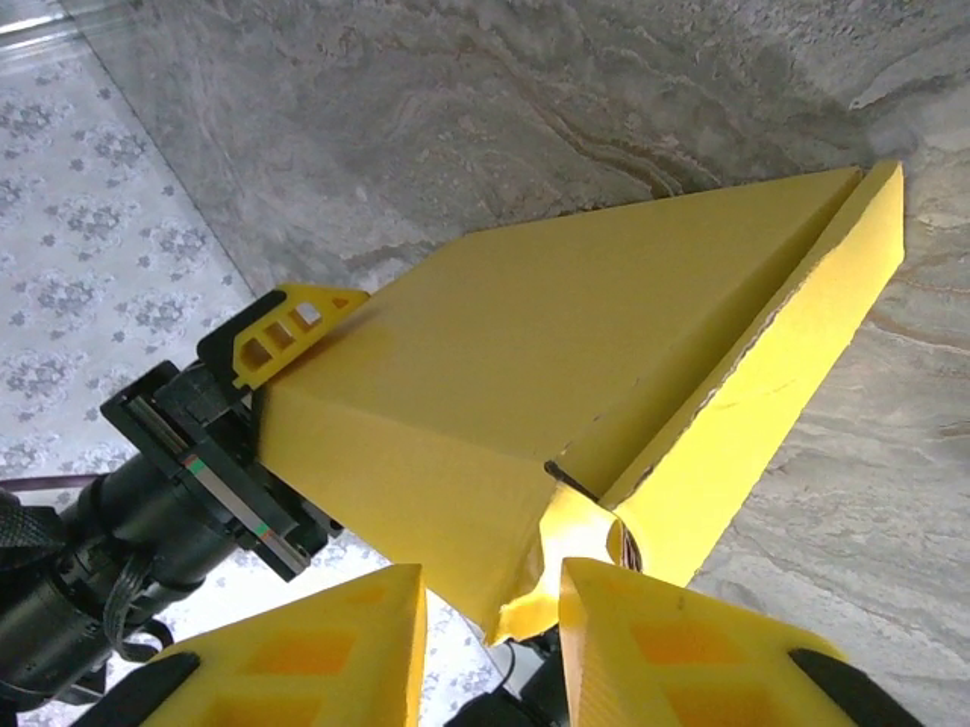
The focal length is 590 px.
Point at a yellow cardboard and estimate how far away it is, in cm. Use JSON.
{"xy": [510, 402], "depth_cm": 13.2}
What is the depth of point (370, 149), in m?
0.34
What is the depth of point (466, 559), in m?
0.12
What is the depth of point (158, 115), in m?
0.58
